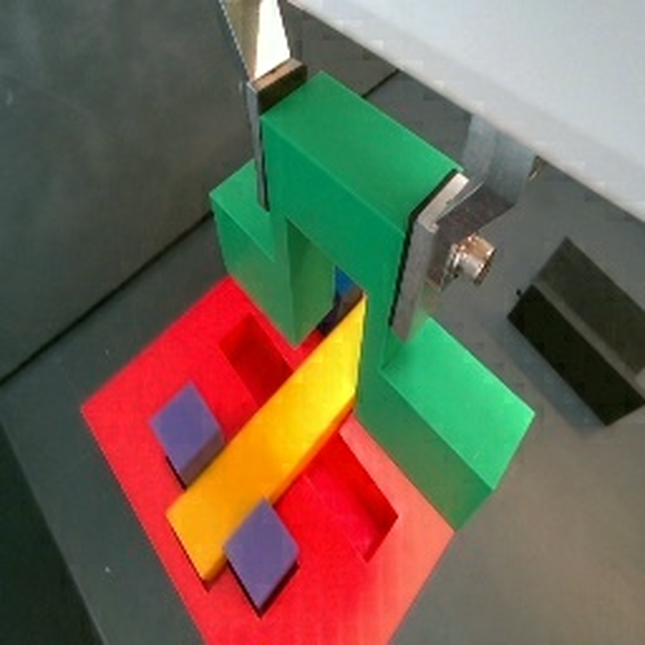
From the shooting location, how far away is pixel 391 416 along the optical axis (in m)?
0.169

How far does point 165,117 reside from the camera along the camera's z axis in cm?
38.0

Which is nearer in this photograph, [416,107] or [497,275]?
[497,275]

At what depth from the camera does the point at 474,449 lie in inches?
5.69

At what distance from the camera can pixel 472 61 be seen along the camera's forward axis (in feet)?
0.211

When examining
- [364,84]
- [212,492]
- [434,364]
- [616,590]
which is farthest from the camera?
[364,84]

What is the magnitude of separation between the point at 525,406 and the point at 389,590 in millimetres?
155

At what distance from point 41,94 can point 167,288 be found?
0.156m

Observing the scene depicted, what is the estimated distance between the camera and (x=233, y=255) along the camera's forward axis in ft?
0.724

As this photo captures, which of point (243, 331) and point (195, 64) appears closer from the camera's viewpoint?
point (243, 331)

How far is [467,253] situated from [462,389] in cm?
6.2

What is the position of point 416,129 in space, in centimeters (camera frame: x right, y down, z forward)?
(13.1, -18.9, 50.5)

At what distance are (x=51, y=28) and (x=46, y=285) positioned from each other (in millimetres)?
159

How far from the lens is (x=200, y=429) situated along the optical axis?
9.13 inches

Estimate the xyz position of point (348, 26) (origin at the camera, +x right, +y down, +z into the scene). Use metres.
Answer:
(0.007, -0.044, 0.078)

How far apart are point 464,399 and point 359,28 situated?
113 mm

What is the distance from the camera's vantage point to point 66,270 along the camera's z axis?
13.85 inches

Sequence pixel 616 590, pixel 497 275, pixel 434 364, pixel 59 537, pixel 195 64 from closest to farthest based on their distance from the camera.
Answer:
pixel 434 364
pixel 59 537
pixel 616 590
pixel 195 64
pixel 497 275

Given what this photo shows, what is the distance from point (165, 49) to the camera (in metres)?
0.370

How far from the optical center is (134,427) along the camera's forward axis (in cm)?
28.3

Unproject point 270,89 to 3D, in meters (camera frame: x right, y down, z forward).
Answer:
(-0.016, -0.062, 0.138)

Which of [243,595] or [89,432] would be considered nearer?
[243,595]

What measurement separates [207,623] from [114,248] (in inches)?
10.39
